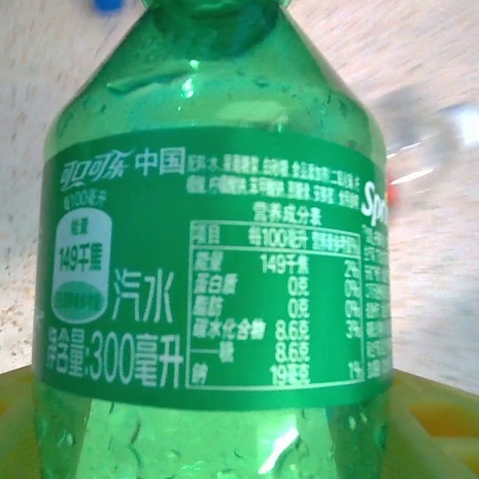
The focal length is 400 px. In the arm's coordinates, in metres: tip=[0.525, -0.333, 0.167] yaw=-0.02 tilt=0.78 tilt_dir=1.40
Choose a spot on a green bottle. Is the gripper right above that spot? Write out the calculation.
Green bottle: at (213, 321)
Where the gripper would land: (206, 378)
Gap right in the image ≈ -0.004 m
Gap up in the image ≈ 0.010 m
Image right, in the arm's axes = (cos(yaw), sin(yaw)) = (cos(-0.02), sin(-0.02)) = (1.000, -0.020)
Image up, in the arm's axes = (-sin(yaw), cos(yaw)) = (0.020, 1.000)
Move = gap right × image right + gap up × image up = -0.004 × (1.000, -0.020) + 0.010 × (0.020, 1.000) = (-0.004, 0.010) m
New position = tip + move = (0.525, -0.333) + (-0.004, 0.010) = (0.521, -0.323) m
Length of the move = √((-0.004)² + 0.010²) = 0.011 m
Lined up (within 0.02 m)? 0.011 < 0.02, so yes
